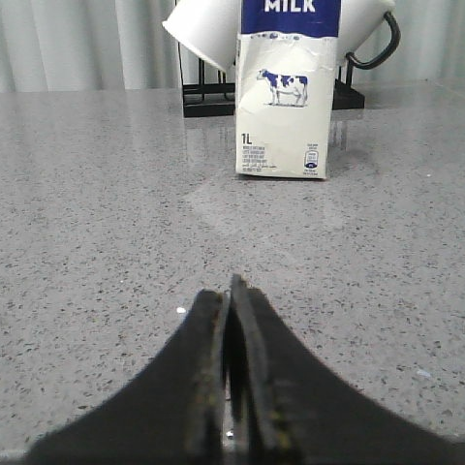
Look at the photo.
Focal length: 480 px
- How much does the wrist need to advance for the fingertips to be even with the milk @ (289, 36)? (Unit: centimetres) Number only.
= 26.5
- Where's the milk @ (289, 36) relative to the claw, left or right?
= right
